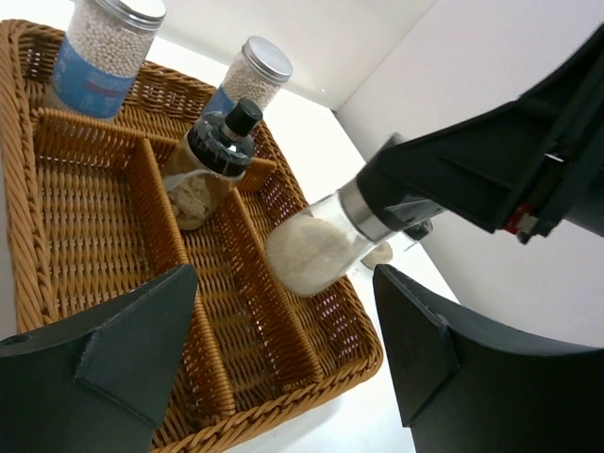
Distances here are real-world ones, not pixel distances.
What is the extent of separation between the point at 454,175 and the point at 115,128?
28.0cm

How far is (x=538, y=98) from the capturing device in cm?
17.2

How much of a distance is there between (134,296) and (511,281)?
0.784 m

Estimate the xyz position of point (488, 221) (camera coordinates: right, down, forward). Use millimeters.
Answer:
(98, -5, 186)

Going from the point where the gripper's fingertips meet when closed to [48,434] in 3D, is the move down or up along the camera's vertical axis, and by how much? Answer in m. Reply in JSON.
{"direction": "down", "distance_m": 0.020}

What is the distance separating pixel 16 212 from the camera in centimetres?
22.6

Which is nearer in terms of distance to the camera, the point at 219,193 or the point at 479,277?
the point at 219,193

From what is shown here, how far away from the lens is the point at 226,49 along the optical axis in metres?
0.708

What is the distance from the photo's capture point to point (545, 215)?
182 mm

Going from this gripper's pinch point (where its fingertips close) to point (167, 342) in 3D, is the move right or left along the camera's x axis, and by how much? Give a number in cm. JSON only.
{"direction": "left", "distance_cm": 3.6}

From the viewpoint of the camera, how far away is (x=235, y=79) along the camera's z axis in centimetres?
39.2

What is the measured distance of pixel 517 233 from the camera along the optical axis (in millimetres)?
200

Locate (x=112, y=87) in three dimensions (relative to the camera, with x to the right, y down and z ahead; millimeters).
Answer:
(-158, -126, 317)

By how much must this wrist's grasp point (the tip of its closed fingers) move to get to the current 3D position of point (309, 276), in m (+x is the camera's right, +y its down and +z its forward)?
(0.015, 0.016, 0.119)

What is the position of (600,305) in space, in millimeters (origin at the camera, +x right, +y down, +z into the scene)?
(529, 127, 630)

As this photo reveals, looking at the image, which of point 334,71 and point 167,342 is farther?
point 334,71

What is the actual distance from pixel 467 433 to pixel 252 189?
0.428 metres

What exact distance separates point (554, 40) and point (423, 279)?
0.509 metres

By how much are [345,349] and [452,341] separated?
332 mm

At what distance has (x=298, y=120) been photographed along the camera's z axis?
77.3 cm

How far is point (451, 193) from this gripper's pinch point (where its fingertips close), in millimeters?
109

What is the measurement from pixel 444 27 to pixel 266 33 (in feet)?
1.336

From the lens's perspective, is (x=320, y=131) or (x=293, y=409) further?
(x=320, y=131)

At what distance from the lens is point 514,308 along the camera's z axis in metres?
0.718

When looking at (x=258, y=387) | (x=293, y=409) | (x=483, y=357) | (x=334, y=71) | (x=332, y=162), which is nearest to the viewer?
(x=483, y=357)

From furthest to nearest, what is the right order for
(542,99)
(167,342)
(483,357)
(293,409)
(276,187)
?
1. (276,187)
2. (293,409)
3. (542,99)
4. (167,342)
5. (483,357)

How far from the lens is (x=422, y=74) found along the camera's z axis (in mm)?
848
